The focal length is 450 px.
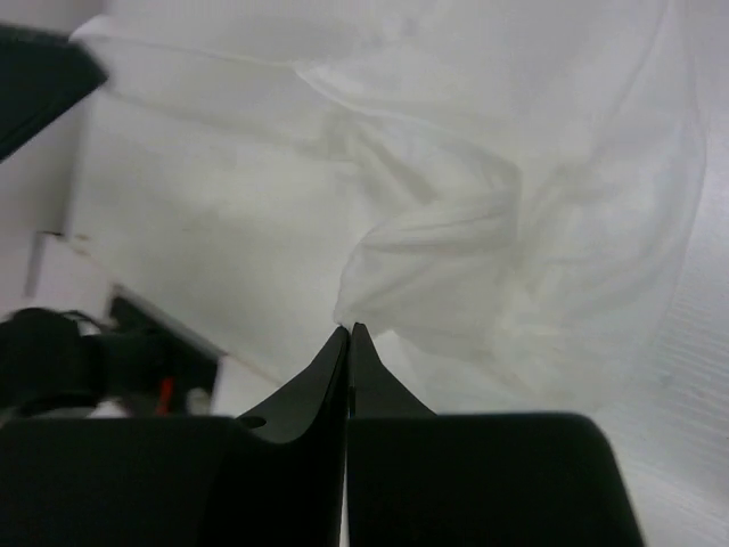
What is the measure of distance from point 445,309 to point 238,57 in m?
0.30

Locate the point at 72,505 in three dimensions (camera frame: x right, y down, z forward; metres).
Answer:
(-0.020, 0.016, 0.030)

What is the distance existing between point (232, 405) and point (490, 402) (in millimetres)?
224

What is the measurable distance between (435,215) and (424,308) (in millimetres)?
60

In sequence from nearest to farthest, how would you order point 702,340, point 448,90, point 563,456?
point 563,456
point 702,340
point 448,90

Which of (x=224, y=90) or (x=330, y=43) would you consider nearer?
(x=330, y=43)

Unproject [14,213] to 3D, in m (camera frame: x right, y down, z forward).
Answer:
(-0.453, -0.082, 0.570)

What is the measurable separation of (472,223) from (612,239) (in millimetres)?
79

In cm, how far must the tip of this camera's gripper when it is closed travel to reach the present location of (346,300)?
17.8

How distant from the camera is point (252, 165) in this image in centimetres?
38.8

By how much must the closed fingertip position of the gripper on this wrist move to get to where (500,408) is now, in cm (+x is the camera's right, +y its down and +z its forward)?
(8.5, 5.9, 11.7)

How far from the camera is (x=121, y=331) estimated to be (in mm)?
486

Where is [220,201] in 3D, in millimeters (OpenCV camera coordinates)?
(-134, -70, 410)

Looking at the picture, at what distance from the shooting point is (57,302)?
1.897ft

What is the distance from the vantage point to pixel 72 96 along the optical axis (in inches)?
5.44

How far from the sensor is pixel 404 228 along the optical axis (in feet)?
0.99

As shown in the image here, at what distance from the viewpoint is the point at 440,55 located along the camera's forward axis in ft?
0.96

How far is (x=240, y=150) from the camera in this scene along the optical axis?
1.302ft

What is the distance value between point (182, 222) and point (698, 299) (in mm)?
415

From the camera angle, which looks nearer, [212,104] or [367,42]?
[367,42]

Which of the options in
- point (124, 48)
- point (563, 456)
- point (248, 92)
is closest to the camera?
point (563, 456)

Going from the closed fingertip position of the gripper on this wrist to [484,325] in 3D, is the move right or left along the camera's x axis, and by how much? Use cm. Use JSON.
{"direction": "right", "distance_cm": 7.7}

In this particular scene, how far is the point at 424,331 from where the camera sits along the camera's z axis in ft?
0.96

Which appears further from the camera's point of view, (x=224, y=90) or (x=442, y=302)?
(x=224, y=90)

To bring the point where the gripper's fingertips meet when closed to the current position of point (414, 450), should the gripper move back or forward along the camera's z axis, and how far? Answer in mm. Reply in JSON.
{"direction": "back", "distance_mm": 117}

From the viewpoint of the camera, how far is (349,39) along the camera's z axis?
0.33 meters

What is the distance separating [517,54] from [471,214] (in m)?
0.10
